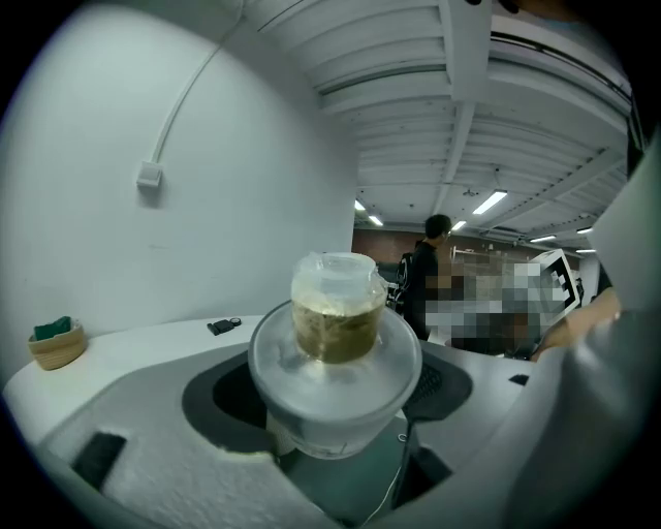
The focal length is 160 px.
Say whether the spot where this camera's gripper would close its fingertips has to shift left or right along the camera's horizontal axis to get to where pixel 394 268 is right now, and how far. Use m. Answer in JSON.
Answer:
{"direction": "right", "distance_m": 1.600}

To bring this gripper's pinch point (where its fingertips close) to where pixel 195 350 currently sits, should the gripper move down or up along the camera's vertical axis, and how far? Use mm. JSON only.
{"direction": "down", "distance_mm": 233}

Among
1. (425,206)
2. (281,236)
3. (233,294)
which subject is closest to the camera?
(233,294)

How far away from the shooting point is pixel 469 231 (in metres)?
4.079

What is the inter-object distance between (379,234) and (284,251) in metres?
4.821

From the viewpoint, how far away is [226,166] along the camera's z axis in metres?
0.611

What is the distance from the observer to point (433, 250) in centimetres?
127.3

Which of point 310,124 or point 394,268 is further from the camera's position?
point 394,268

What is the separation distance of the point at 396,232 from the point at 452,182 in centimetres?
293.7

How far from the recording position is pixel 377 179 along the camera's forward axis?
2.853 meters

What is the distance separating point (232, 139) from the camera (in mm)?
594

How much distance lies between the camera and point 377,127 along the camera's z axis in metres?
1.495

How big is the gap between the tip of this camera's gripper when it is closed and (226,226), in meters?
0.807

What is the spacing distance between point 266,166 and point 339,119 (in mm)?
1319

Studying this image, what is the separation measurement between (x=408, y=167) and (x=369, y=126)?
1123mm

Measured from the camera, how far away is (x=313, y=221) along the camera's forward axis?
1295mm

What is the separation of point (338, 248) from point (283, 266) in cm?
83.1

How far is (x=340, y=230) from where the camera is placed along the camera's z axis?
1.741 metres

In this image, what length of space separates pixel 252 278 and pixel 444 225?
152.4 cm

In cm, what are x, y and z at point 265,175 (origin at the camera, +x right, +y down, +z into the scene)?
(-38.8, -53.0, 82.2)

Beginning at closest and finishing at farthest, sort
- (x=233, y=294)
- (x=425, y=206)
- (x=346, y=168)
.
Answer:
(x=233, y=294) → (x=346, y=168) → (x=425, y=206)

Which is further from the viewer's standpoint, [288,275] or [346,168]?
[346,168]

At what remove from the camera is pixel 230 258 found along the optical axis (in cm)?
72.1

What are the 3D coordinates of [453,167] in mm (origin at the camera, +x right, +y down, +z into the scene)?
(1680, -1310, 1603)

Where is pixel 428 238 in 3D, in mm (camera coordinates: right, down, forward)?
(891, -234, 1287)

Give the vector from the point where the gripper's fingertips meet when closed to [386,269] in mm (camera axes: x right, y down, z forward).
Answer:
(1449, 92, 3816)

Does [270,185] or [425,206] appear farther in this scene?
[425,206]
